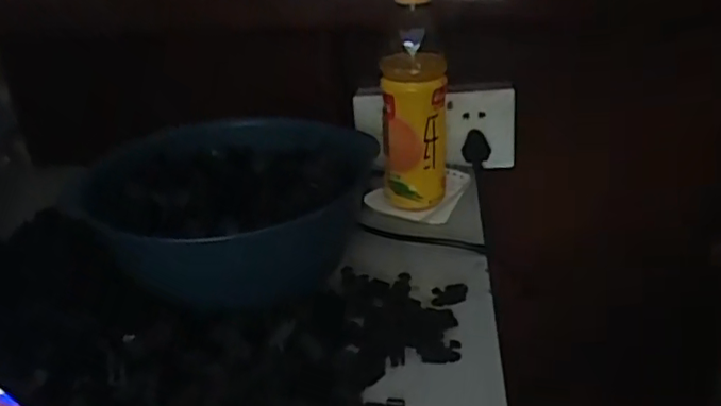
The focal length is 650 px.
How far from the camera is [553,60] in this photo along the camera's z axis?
751 mm

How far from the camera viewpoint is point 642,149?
87.9 cm

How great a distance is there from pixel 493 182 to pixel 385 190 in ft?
0.609

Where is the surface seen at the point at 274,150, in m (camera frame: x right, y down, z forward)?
(-0.074, -0.046, 0.567)

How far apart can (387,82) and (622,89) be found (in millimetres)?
378

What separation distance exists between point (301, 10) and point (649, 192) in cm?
60.5

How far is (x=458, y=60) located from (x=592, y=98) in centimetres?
21.8

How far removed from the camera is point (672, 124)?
0.859m

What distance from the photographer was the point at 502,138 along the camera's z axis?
695 mm

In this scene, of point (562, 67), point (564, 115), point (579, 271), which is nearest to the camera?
point (579, 271)

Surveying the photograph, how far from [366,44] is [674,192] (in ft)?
1.787

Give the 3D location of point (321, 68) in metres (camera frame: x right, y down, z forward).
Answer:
(-0.039, -0.134, 0.651)

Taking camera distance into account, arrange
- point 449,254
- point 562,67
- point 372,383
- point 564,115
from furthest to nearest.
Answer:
point 564,115 > point 562,67 > point 449,254 > point 372,383

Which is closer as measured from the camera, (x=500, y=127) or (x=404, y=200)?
(x=404, y=200)

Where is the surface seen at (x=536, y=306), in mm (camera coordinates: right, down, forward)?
(183, 108, 682)

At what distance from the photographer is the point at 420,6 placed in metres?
0.534

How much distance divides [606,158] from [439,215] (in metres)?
0.403

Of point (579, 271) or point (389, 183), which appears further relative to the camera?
point (579, 271)

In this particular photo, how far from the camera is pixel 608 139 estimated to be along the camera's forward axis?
88.0 centimetres

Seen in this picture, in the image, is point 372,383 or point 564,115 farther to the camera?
point 564,115

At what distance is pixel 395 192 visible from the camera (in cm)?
60.6

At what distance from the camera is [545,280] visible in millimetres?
673

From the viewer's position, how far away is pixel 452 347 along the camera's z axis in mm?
439
